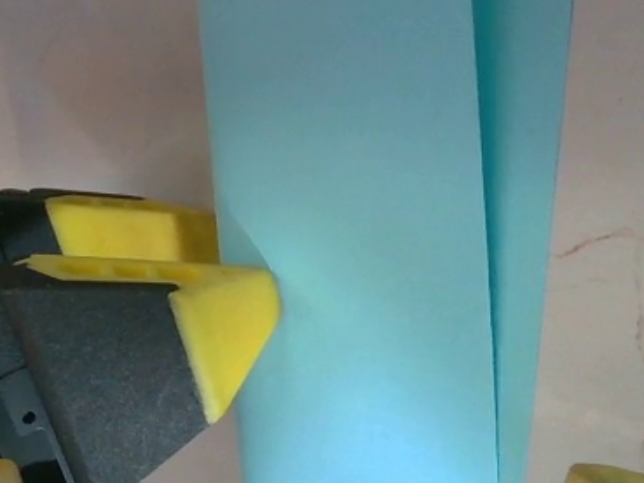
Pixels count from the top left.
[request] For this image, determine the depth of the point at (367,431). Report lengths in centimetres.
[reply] 18.7 cm.
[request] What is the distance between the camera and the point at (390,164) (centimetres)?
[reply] 16.5 cm.
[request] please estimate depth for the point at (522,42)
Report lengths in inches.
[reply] 5.7 in.
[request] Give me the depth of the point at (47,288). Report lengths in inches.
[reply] 5.7 in.
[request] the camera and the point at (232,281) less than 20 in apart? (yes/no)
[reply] Yes.
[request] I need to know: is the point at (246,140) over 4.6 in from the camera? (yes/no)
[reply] Yes.
